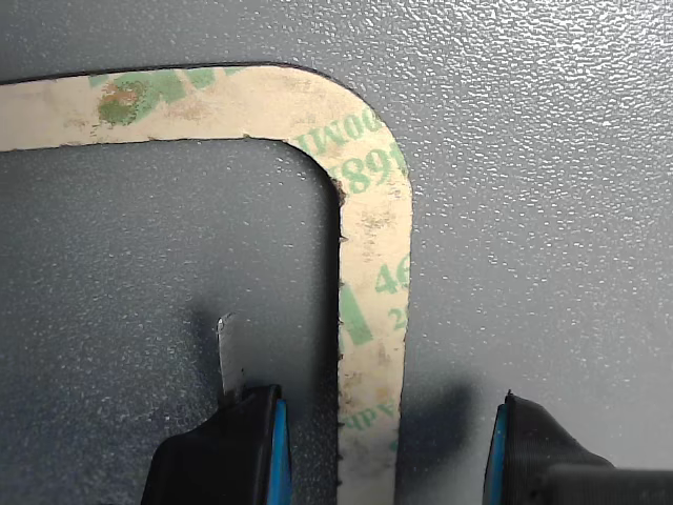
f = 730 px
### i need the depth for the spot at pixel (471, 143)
The camera is separated from the spot at pixel (471, 143) by 113 millimetres.

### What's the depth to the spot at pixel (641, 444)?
The depth of the spot at pixel (641, 444) is 144 millimetres.

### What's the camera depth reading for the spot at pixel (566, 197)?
From the viewpoint of this photo, the spot at pixel (566, 197) is 119 millimetres away.

